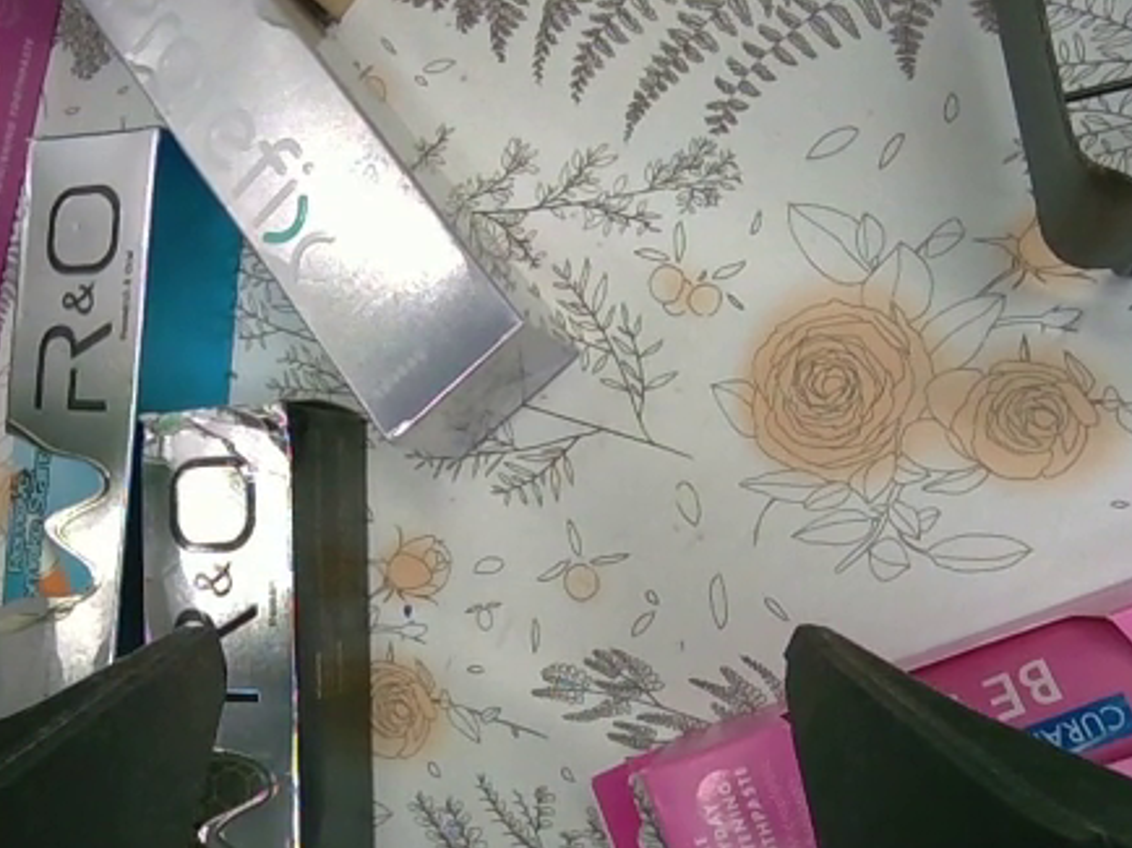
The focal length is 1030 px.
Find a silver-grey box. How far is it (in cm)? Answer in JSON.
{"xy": [329, 196], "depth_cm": 24.6}
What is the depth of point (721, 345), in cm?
24.8
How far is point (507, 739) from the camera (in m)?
0.266
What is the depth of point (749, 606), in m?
0.243
